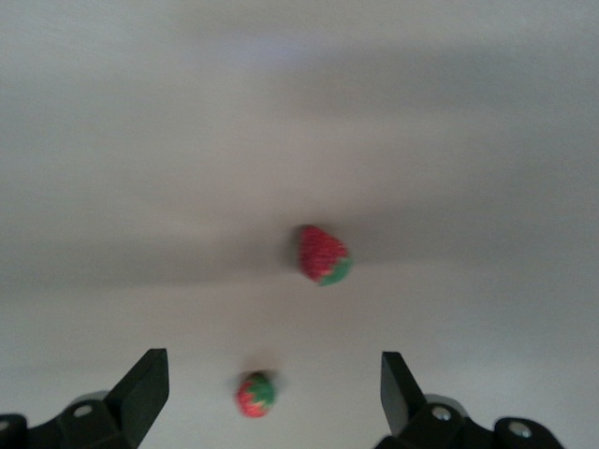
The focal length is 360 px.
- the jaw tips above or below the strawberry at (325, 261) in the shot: below
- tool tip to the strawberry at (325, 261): 3 inches
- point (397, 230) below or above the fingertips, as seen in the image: above
